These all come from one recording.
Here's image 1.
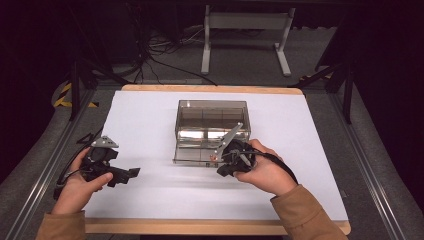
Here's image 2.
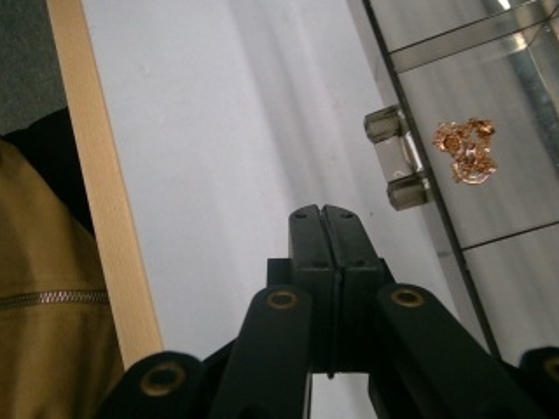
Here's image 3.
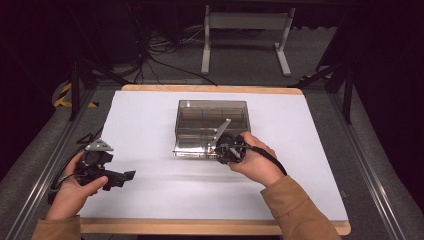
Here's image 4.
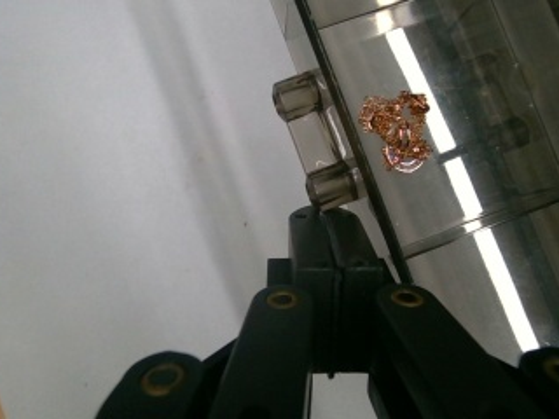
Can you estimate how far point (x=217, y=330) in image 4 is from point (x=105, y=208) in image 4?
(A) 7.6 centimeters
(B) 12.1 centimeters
(A) 7.6 centimeters
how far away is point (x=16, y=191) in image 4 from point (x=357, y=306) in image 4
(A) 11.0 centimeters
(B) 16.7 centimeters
(B) 16.7 centimeters
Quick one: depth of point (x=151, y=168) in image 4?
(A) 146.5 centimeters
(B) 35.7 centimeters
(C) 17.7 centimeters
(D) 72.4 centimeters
(C) 17.7 centimeters
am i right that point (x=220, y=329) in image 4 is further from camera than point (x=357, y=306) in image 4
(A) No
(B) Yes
(B) Yes
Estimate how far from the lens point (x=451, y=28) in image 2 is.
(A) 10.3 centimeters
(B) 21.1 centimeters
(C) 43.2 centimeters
(B) 21.1 centimeters
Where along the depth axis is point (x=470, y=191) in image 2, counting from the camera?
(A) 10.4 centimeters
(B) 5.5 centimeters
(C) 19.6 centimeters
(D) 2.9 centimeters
(C) 19.6 centimeters
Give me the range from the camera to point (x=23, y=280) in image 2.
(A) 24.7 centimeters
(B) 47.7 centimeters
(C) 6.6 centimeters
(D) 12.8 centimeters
(A) 24.7 centimeters
